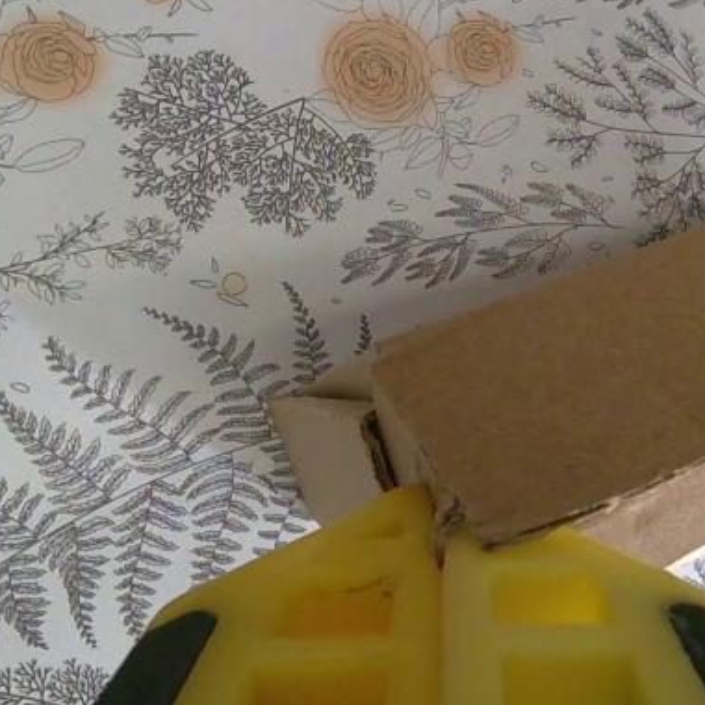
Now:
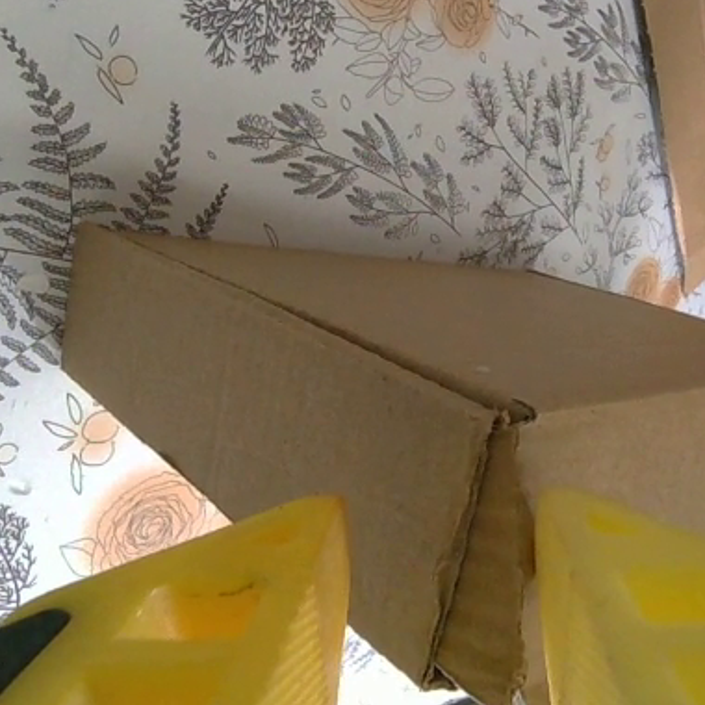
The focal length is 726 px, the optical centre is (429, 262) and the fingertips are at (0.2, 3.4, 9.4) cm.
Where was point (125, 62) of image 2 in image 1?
[232, 277]
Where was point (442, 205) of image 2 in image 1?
[580, 213]
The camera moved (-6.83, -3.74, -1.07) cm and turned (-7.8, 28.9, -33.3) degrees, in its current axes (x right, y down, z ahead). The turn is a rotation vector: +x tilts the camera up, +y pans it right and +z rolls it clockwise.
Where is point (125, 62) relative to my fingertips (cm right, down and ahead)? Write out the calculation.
Match in image 1: (232, 277)
Lens distortion: small
With the camera's turn undone = (232, 277) rotated by (7.8, -28.9, 33.3) degrees = (-186, -111)
Parallax in x = -186 − 125 = -311 px
Pixels from centre = -186 − 429 = -615 px
Depth = (focal length × move right − pixels from centre × move ahead) ÷ parallax = (726 × (-6.83) − (-615) × (-1.07)) ÷ (-311) = (-4958.58 − 658.05) ÷ (-311) = -5616.63 ÷ (-311) = 18.1 cm
Right of the camera ≈ -7.7 cm
Down from the camera ≈ -5.1 cm
From the fingertips = (right, down, depth) − fingertips = (-7.7, -5.1, 18.1) − (0.2, 3.4, 9.4) = (-7.9, -8.5, 8.7) cm
Would the fingertips close on that exact spot? no
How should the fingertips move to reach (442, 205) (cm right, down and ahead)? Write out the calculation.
Match in image 1: (580, 213)
Lens distortion: small
With the camera's turn undone = (580, 213) rotated by (7.8, -28.9, 33.3) degrees = (258, 101)
Parallax in x = 258 − 442 = -184 px
Pixels from centre = 258 − 429 = -171 px
Depth = (focal length × move right − pixels from centre × move ahead) ÷ parallax = (726 × (-6.83) − (-171) × (-1.07)) ÷ (-184) = (-4958.58 − 182.97) ÷ (-184) = -5141.55 ÷ (-184) = 27.9 cm
Right of the camera = (x − centre x) × depth ÷ focal length = (442 − 429) × 27.9 ÷ 726 = 0.5 cm
Down from the camera = (y − centre y) × depth ÷ focal length = (205 − 262) × 27.9 ÷ 726 = -2.2 cm
From the fingertips = (right, down, depth) − fingertips = (0.5, -2.2, 27.9) − (0.2, 3.4, 9.4) = (0.3, -5.6, 18.5) cm
Would the fingertips close on that exact spot? no
